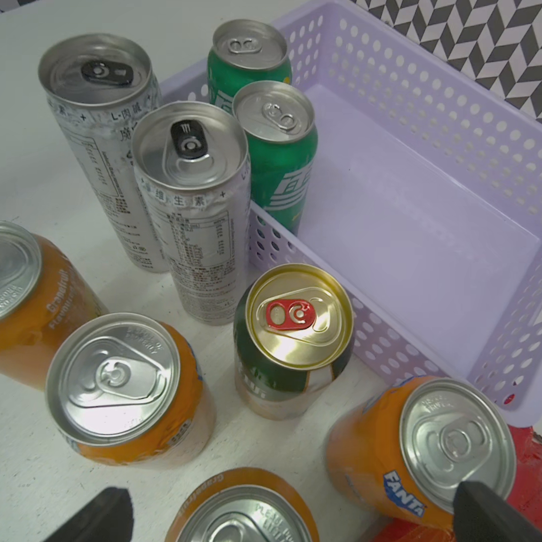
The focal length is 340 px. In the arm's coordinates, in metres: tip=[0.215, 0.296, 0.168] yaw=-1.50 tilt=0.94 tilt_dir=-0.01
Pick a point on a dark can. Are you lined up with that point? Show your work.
Dark can: at (291, 344)
Spot straight below the gripper: (247, 490)
Offset right in the image: about 0.012 m
Offset up in the image: about 0.058 m
Image right, in the arm's axes = (cos(yaw), sin(yaw)) = (cos(-1.50), sin(-1.50)) = (0.071, -0.997)
Image up, in the arm's axes = (-sin(yaw), cos(yaw)) = (0.997, 0.071)
Move = offset right * image right + offset up * image up = 0.012 * (0.071, -0.997) + 0.058 * (0.997, 0.071) = (0.059, -0.008) m
New position = tip + move = (0.215, 0.296) + (0.059, -0.008) = (0.274, 0.288) m
Length of the move = sqrt(0.059^2 + (-0.008)^2) = 0.060 m
Lined up (within 0.02 m)? 0.060 >= 0.02, so no
